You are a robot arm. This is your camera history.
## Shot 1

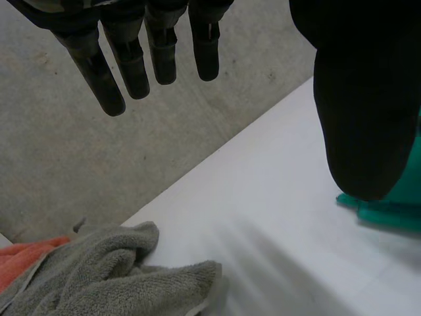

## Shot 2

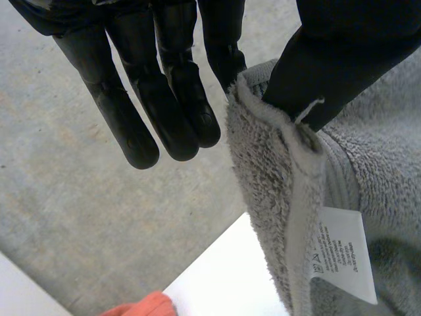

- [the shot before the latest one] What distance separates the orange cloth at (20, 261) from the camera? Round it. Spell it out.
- fifteen inches
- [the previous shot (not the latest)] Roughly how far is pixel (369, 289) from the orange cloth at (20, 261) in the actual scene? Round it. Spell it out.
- eighteen inches
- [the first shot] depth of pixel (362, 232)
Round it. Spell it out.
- nine inches
